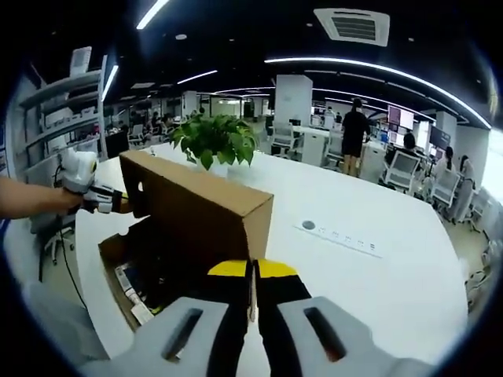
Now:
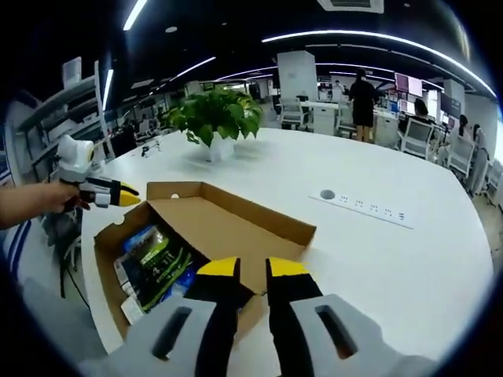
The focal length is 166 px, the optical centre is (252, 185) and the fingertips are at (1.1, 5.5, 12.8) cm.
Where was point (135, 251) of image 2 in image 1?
[138, 261]
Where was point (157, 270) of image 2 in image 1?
[162, 279]
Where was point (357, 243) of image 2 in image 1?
[330, 267]
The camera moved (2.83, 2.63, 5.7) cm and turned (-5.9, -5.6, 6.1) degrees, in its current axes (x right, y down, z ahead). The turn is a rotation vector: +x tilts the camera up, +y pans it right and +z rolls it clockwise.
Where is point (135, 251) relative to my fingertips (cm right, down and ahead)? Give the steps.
Match in image 1: (138, 261)
Lens distortion: too large to triangulate
Depth ≈ 23.6 cm
Right of the camera ≈ -21.9 cm
Down from the camera ≈ 12.4 cm
Offset = (right, down, depth) − fingertips = (-21.9, 12.4, 23.6) − (1.1, 5.5, 12.8) = (-23.0, 6.9, 10.8) cm
If I closed now, would that point be between the fingertips? no
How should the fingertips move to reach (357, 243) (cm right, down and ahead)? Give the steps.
Match in image 1: (330, 267)
Lens distortion: too large to triangulate
Depth ≈ 25.4 cm
Right of the camera ≈ 20.1 cm
Down from the camera ≈ 10.9 cm
Offset = (right, down, depth) − fingertips = (20.1, 10.9, 25.4) − (1.1, 5.5, 12.8) = (19.0, 5.4, 12.6) cm
If I closed now, would that point be between the fingertips? no
